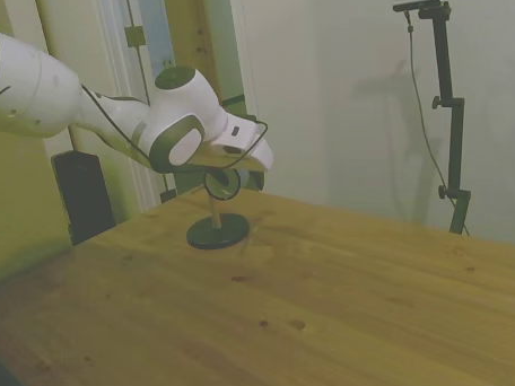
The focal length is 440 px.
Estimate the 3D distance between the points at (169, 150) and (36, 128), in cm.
21.0
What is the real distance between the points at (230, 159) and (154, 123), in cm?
20.6
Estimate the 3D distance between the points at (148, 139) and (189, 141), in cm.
6.4
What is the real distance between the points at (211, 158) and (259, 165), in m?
0.104
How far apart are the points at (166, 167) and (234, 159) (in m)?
0.176
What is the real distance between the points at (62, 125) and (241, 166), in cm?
38.2
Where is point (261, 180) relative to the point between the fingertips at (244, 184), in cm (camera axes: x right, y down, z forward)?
3.9, -1.5, -4.3
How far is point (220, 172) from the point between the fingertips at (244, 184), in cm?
6.1
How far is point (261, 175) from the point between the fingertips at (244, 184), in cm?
6.8
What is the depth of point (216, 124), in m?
0.785
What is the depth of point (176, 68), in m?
0.736
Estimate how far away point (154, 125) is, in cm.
70.2
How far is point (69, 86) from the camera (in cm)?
54.4
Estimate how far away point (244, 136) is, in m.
0.805
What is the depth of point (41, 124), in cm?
52.9
